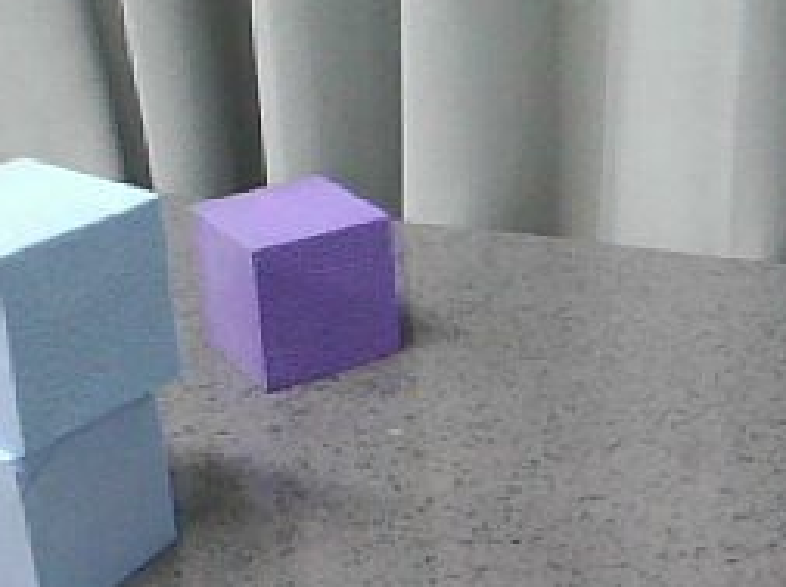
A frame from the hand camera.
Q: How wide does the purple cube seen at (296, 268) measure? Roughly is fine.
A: 8 centimetres
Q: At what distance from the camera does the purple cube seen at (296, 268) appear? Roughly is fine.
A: 58 centimetres
